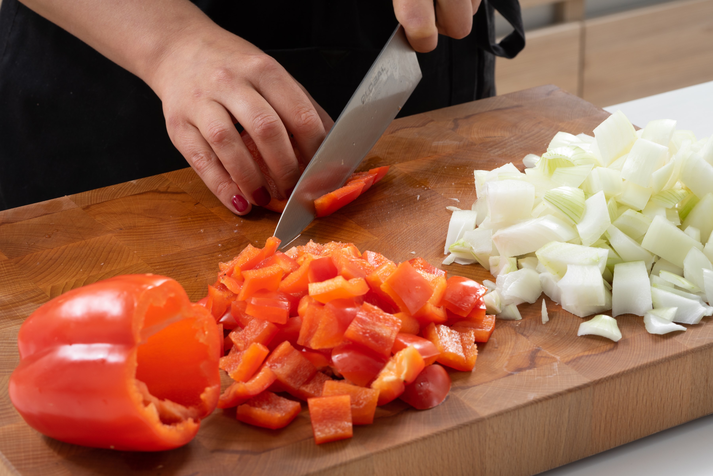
Query: What's the span of the onion piece @ (532,235) along its longest direction? Tell me briefly.
Result: About 4.3 cm.
Query: What's the span of the diced red pepper @ (268,410) along its longest direction? Tell me briefly.
Result: About 3.1 cm.
Query: What would you say the width of the onion piece @ (532,235) is? Tell me briefly.
Result: It measures about 1.7 cm.
